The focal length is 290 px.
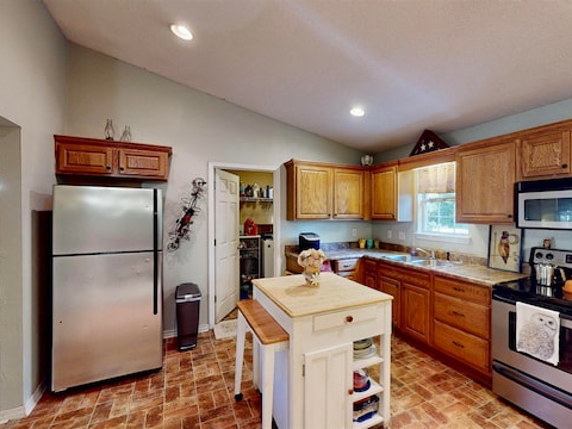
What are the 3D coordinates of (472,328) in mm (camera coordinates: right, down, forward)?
(1649, 1002, 2349)

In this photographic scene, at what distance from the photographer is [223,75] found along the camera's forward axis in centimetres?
322

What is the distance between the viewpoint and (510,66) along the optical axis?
197cm

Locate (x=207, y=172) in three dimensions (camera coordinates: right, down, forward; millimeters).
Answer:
(-958, -540, 3826)

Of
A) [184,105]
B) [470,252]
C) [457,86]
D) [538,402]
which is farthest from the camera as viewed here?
[184,105]

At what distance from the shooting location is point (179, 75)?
3.52 m

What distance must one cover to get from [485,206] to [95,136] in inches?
164

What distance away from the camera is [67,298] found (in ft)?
8.77

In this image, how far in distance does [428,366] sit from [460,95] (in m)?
2.62

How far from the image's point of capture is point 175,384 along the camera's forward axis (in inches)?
106

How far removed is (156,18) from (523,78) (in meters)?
3.03

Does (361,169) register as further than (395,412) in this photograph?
Yes

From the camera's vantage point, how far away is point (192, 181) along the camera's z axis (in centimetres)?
377

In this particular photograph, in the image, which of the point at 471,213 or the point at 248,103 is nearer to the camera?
the point at 471,213

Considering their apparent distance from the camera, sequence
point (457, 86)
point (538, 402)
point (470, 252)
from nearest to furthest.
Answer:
point (538, 402)
point (457, 86)
point (470, 252)

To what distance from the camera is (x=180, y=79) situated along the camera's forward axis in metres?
3.61

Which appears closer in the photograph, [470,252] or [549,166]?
[549,166]

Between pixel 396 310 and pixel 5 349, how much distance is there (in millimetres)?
3473

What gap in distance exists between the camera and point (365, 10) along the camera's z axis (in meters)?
1.81

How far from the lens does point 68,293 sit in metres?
2.67

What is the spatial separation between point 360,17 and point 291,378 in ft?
7.62

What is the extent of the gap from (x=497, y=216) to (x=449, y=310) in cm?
99

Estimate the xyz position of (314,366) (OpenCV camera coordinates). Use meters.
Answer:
(0.18, 0.89, 1.68)
